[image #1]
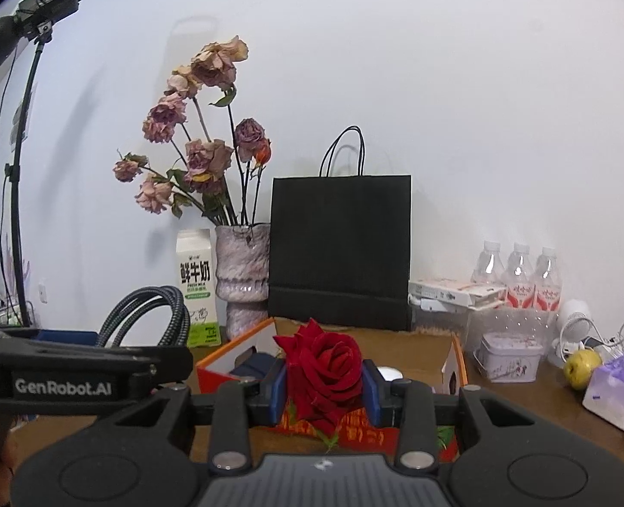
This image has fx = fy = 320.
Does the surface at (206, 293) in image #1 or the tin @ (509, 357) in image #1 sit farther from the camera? The surface at (206, 293) in image #1, it's more distant.
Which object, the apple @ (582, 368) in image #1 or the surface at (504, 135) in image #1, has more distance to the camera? The surface at (504, 135) in image #1 is the farther one.
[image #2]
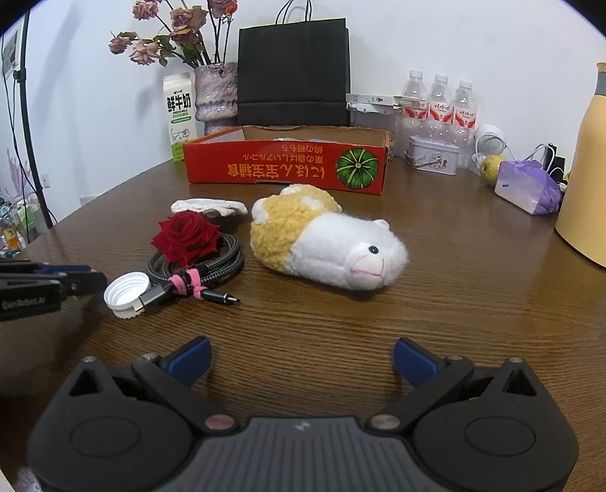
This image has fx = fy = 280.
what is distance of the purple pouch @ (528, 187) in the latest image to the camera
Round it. Close to 14 inches.
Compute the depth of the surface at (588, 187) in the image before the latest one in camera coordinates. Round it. 18 inches, roughly.
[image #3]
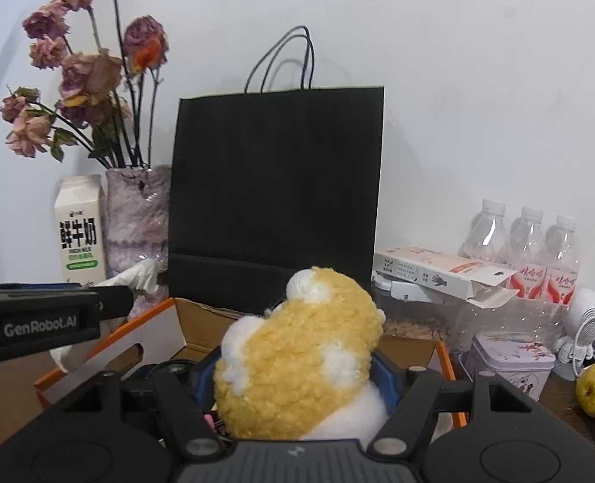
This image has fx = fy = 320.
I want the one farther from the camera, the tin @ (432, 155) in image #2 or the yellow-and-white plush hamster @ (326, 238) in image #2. The more distant is the tin.
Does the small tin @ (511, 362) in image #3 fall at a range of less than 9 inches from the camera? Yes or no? no
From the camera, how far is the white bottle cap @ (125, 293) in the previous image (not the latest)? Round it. Approximately 7 inches.
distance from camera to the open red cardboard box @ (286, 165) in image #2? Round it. 15 inches, roughly.
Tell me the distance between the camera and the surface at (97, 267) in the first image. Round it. 37 inches.
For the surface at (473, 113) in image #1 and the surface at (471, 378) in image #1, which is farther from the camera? The surface at (473, 113) in image #1 is the farther one.
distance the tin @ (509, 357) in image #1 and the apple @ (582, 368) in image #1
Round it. The distance is about 5 inches.
